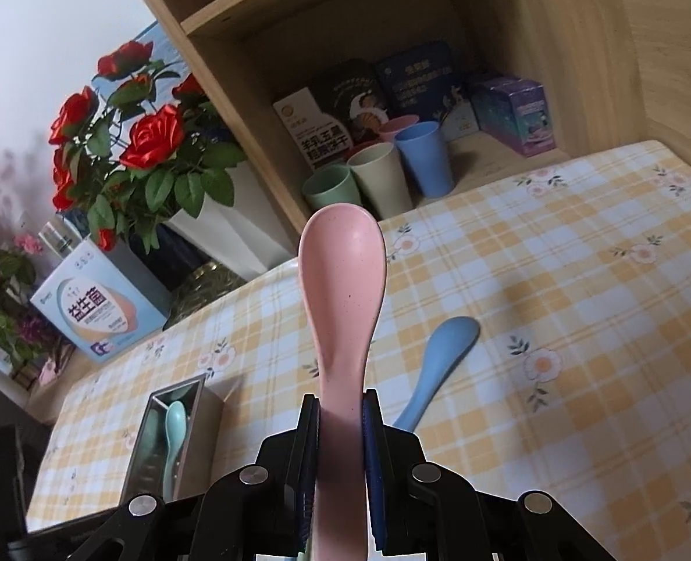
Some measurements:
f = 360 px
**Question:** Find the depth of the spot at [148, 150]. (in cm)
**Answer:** 30.6

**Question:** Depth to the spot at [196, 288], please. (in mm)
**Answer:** 690

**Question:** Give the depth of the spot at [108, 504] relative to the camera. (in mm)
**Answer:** 306

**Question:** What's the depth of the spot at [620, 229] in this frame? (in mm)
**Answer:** 289

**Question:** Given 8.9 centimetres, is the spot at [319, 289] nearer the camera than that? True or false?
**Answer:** false

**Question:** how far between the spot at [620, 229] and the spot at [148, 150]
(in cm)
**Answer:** 48.3

